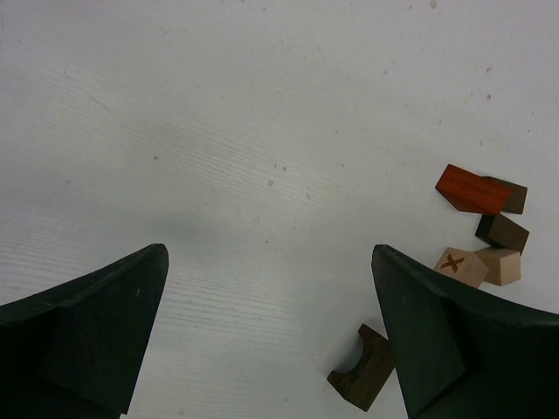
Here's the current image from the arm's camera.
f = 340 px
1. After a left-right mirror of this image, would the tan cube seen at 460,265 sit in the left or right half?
Left.
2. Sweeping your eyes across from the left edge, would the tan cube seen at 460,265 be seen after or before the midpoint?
After.
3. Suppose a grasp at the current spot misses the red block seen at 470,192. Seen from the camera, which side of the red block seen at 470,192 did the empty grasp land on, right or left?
Left.
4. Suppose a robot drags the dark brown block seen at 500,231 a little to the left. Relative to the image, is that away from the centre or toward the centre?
Toward the centre.
